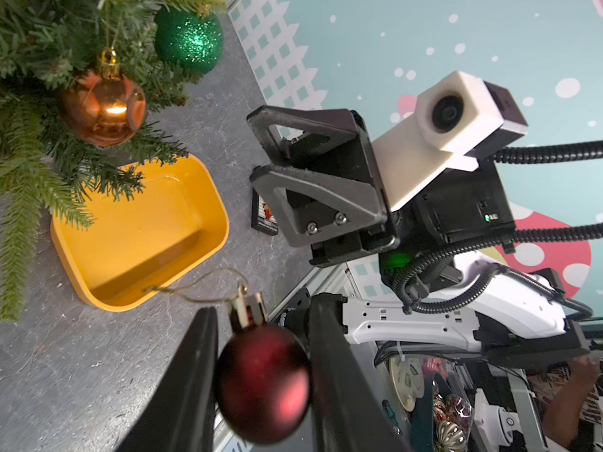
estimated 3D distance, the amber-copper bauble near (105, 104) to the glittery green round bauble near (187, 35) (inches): 3.6
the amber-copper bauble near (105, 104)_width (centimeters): 4.5
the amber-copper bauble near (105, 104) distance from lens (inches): 6.7
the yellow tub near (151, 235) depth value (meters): 0.494
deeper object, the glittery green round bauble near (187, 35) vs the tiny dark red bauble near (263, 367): glittery green round bauble
